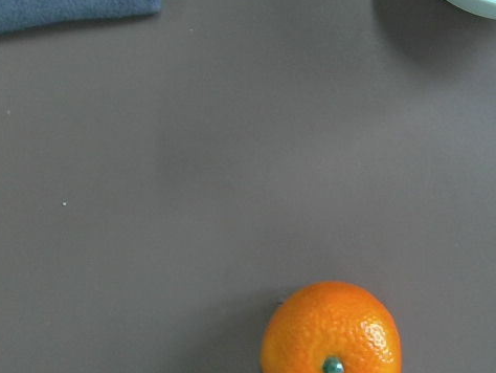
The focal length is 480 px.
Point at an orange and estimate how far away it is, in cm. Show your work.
Pixel: (331, 342)
Endpoints: (263, 344), (400, 344)
Apparent span = 400 - 263 = 137 px
Real span ≈ 6.6 cm
Depth = focal length × real span / apparent span = 480 × 6.6 / 137 = 23.1 cm
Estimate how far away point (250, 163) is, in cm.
29.0
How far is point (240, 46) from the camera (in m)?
0.30
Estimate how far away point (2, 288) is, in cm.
28.7
